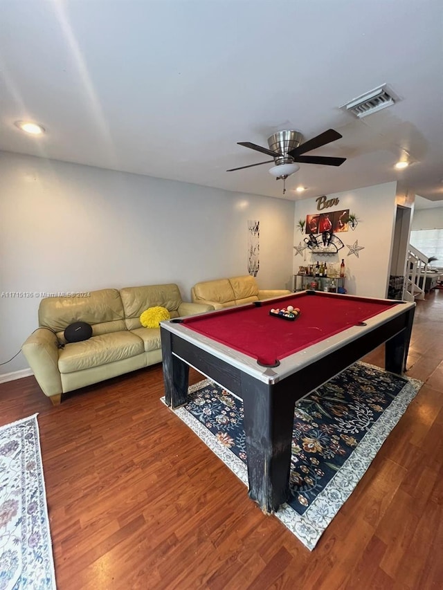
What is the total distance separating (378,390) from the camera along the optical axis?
245cm

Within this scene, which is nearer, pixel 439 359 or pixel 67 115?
pixel 67 115

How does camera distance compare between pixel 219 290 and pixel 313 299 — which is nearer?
pixel 313 299

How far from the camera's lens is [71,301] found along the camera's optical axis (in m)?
2.90

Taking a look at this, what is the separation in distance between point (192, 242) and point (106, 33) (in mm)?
2906

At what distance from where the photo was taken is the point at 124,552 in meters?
1.20

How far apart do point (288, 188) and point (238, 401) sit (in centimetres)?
361

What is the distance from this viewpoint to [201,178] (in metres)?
3.60

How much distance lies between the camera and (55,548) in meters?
1.22

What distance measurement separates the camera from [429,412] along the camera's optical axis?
2.14 m

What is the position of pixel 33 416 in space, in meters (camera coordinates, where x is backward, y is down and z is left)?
(-2.18, 1.08, 1.67)

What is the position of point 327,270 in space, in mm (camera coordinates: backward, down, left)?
(-4961, -489, -2132)

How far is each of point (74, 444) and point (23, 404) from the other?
0.93 meters

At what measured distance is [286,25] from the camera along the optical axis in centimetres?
117

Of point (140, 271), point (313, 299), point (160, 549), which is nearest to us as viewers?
point (160, 549)

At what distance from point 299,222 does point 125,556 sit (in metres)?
5.62

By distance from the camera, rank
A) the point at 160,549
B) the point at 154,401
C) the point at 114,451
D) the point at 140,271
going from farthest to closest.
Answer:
the point at 140,271
the point at 154,401
the point at 114,451
the point at 160,549

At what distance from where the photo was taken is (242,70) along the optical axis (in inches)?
57.2

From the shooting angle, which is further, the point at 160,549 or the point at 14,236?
the point at 14,236

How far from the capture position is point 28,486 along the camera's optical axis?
1.54 metres

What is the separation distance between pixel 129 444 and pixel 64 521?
55 centimetres

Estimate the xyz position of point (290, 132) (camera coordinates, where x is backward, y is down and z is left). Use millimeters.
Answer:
(-2129, -1410, -597)

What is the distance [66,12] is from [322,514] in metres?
2.75
